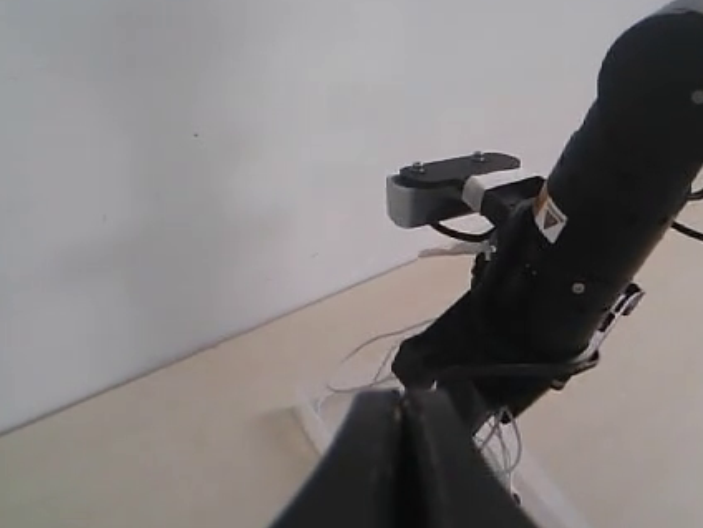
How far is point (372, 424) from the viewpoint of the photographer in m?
0.103

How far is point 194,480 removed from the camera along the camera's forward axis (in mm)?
502

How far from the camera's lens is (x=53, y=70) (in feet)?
1.486

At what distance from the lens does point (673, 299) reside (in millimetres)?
679

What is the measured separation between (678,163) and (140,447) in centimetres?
37.1

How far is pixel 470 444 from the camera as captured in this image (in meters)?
0.098

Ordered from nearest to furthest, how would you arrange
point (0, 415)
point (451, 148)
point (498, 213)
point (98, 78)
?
point (498, 213)
point (98, 78)
point (0, 415)
point (451, 148)

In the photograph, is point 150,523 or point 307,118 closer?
point 150,523

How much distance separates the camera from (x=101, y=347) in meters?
0.558

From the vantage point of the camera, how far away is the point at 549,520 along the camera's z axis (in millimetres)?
476

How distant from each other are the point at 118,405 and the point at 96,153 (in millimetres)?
173

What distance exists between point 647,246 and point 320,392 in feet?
0.955

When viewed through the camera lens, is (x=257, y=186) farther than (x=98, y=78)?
Yes

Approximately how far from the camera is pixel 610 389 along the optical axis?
0.576 meters

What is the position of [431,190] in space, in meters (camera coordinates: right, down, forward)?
(0.044, -0.040, 0.444)

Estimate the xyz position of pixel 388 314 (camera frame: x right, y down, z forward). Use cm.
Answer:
(3.0, 4.1, 65.5)

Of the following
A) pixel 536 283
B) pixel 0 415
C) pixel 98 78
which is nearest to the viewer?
pixel 536 283

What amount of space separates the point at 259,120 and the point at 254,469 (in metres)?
0.226

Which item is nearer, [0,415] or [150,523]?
[150,523]

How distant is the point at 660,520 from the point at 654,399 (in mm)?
111

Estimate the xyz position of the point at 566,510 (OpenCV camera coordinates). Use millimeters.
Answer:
(127, 145, 483)

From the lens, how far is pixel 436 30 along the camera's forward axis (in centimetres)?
61.8

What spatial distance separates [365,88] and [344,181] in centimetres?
7.4
